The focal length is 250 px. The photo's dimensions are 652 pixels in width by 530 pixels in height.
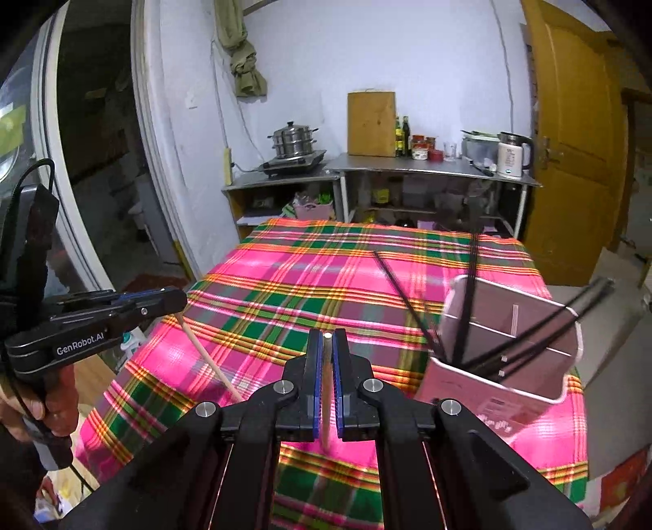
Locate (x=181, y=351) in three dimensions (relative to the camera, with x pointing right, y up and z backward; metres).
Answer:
(-0.242, -0.132, -0.365)

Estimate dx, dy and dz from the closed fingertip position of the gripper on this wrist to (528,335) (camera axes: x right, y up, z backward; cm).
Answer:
(18.2, -1.9, -3.5)

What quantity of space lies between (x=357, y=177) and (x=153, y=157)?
122.2 centimetres

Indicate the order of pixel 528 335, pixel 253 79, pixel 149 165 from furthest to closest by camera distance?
1. pixel 253 79
2. pixel 149 165
3. pixel 528 335

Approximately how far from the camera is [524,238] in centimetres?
116.3

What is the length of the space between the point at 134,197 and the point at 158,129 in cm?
198.1

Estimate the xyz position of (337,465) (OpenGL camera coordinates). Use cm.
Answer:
(1.5, -20.4, -21.0)

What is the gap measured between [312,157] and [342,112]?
17.76 inches

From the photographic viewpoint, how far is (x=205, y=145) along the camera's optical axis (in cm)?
118.1

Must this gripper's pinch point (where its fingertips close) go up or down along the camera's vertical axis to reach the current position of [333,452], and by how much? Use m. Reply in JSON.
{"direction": "down", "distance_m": 0.158}

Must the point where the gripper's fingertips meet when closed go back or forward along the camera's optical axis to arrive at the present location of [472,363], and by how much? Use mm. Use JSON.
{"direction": "forward", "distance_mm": 75}

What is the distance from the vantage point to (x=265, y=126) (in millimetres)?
1562

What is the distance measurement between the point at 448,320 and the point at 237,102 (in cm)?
175.8

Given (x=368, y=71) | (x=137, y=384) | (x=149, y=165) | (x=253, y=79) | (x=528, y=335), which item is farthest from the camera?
(x=253, y=79)

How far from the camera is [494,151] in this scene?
40.94 inches

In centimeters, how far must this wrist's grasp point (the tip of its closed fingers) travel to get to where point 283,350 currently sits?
24.5

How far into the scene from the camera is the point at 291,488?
0.192m

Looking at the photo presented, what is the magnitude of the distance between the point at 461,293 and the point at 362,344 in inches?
6.54

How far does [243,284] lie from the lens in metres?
0.501

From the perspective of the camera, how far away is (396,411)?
0.211 feet

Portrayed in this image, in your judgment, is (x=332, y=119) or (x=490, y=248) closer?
(x=490, y=248)

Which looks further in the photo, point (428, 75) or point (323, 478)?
point (428, 75)

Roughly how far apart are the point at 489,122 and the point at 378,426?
1.788m

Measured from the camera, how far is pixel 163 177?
1.074 meters

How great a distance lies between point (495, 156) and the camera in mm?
1048

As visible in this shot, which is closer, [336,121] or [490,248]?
[490,248]

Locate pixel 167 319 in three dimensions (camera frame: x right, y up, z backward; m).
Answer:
(-0.320, -0.092, -0.436)
